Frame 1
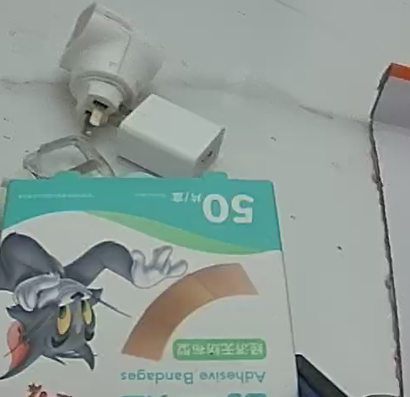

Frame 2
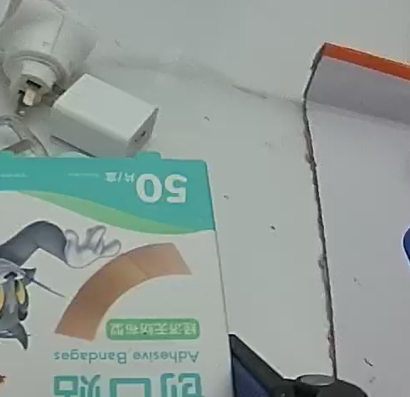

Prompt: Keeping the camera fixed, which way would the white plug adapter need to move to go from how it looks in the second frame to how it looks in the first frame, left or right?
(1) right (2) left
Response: (1)

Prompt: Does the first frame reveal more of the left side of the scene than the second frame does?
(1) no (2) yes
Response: (2)

